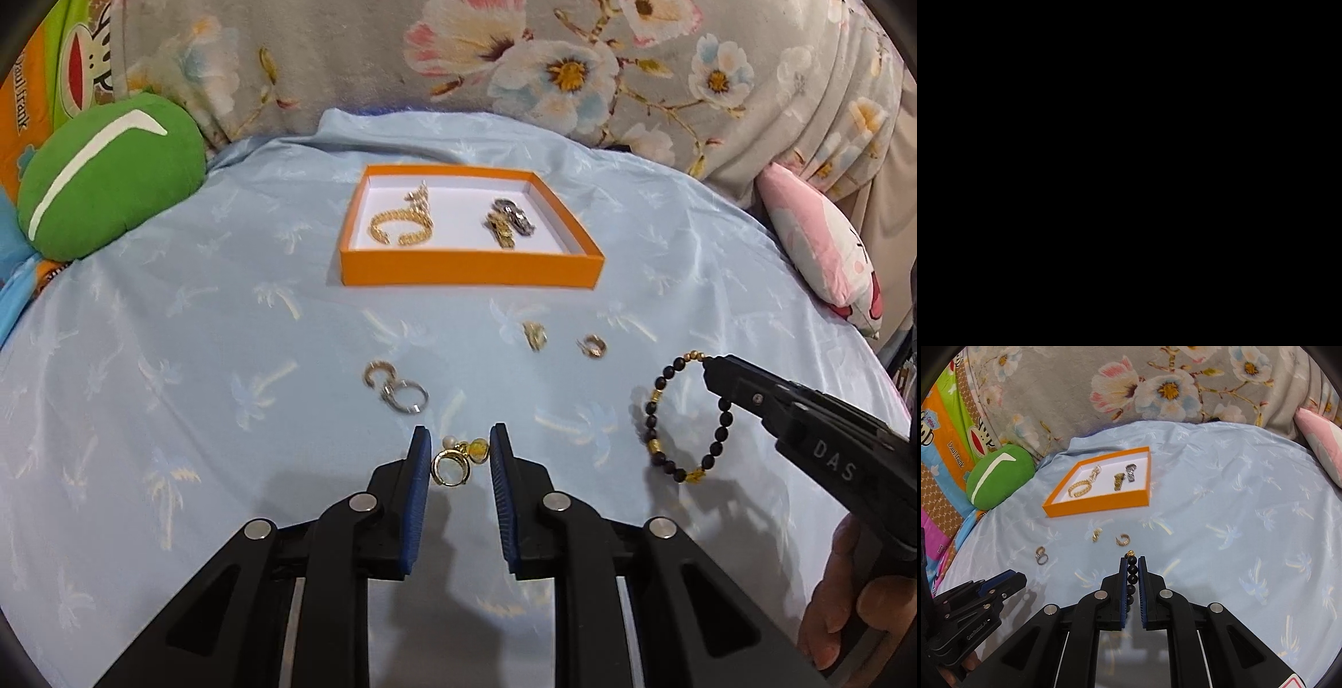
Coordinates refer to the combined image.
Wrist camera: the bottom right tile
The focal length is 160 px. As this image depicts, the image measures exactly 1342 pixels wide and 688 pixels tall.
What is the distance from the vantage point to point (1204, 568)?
0.159 metres

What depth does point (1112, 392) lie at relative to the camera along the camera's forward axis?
1.311 feet

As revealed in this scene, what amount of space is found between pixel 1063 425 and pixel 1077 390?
6.20 inches

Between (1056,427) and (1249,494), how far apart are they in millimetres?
653

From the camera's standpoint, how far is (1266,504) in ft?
0.650

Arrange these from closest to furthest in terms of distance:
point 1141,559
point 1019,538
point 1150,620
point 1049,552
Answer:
point 1150,620, point 1141,559, point 1049,552, point 1019,538

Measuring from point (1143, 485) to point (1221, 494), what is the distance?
0.470 feet

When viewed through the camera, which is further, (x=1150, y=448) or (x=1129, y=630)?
(x=1150, y=448)

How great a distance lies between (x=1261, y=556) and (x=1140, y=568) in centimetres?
15.1

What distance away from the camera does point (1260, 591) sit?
4.62 inches

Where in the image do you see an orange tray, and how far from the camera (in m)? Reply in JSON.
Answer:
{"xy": [1097, 505], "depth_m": 0.268}

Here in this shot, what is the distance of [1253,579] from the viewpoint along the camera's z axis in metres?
0.129

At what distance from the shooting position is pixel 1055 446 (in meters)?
0.575

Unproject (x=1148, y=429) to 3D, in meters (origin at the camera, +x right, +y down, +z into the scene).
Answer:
(0.049, -0.289, 0.441)

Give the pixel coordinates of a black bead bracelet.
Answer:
(1132, 572)

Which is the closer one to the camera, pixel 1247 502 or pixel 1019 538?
pixel 1247 502

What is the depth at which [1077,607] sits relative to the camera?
6.7 centimetres

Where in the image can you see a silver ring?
(1041, 555)

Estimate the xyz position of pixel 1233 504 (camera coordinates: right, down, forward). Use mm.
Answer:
(154, -28, 212)

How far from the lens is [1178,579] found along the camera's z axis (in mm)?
159
